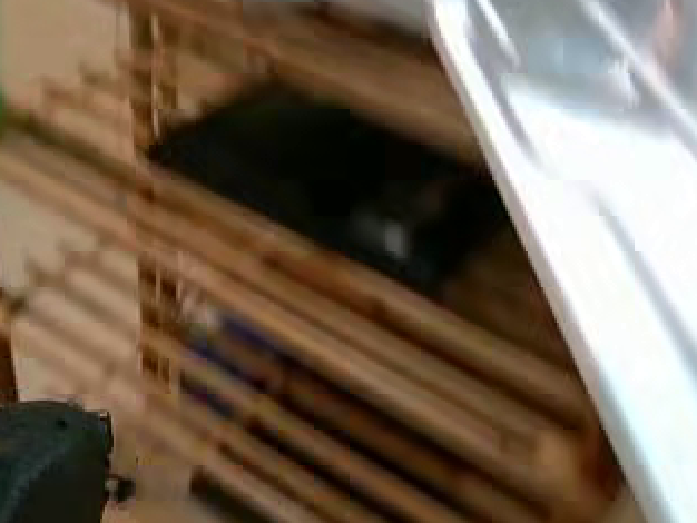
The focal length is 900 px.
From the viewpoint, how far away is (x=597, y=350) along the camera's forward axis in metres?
0.197

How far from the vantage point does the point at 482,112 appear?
290mm

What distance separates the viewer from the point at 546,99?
11.43 inches

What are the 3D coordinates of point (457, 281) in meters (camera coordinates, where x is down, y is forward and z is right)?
(0.015, 0.633, 0.076)

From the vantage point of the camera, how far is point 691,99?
0.275 m

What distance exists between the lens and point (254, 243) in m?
0.695

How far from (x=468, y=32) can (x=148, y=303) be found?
0.607 m

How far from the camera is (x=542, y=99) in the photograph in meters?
0.291

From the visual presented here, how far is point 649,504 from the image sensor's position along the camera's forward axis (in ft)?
0.541

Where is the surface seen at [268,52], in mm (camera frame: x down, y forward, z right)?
(-111, 495, -43)

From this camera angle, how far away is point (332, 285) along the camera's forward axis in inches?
26.17

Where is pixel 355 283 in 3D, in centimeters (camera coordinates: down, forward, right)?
(1.6, 63.2, 0.4)

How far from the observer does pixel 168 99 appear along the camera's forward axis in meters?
0.870

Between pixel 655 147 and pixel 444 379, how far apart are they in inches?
12.33

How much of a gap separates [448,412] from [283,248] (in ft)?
0.605

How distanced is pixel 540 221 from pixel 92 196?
1.752 ft
